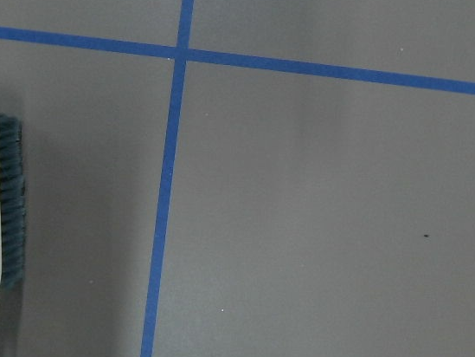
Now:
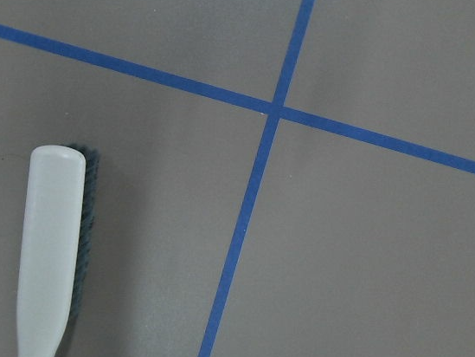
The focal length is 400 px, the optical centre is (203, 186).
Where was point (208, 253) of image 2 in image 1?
[140, 202]
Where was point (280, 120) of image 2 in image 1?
[187, 62]
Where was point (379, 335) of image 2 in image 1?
[322, 260]
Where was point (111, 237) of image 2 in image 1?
[44, 201]
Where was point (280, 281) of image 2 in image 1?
[214, 219]
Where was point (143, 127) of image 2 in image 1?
[58, 90]
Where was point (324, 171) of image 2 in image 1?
[239, 104]
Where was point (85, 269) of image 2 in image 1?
[24, 235]
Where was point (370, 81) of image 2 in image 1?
[268, 11]
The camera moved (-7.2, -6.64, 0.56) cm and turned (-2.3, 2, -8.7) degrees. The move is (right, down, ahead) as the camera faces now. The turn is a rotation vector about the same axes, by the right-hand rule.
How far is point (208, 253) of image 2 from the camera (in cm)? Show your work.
In image 1: (140, 202)
Lens distortion: small
Corrected for the turn = (140, 202) rotated by (2.3, -2, 8.7) degrees = (125, 175)
Disparity in x = 125 − 208 = -83 px
Pixels from centre = 125 − 203 = -78 px
Depth = (focal length × move right − pixels from centre × move ahead) ÷ disparity = (400 × (-7.2) − (-78) × 0.56) ÷ (-83) = (-2880 − (-43.68)) ÷ (-83) = -2836.32 ÷ (-83) = 34.2 cm
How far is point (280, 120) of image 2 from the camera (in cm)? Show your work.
In image 1: (187, 62)
Lens distortion: small
Corrected for the turn = (187, 62) rotated by (2.3, -2, 8.7) degrees = (193, 42)
Disparity in x = 193 − 280 = -87 px
Pixels from centre = 193 − 203 = -10 px
Depth = (focal length × move right − pixels from centre × move ahead) ÷ disparity = (400 × (-7.2) − (-10) × 0.56) ÷ (-87) = (-2880 − (-5.6)) ÷ (-87) = -2874.4 ÷ (-87) = 33.0 cm
